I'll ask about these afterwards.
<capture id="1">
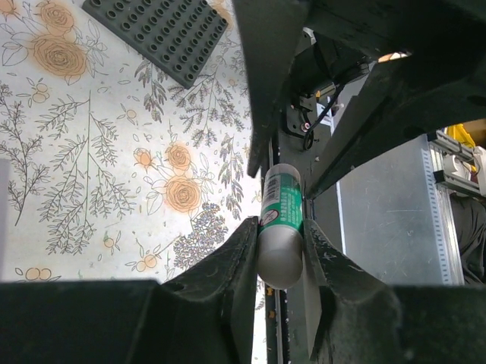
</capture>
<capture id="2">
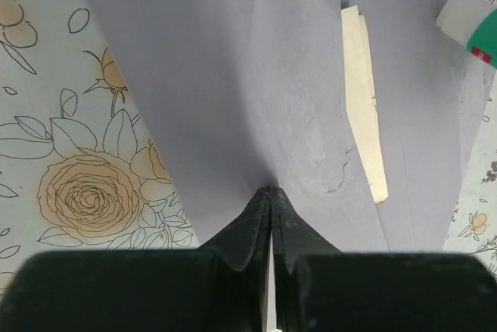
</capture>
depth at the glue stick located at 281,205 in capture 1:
6 inches
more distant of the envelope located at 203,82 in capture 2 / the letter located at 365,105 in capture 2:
the letter
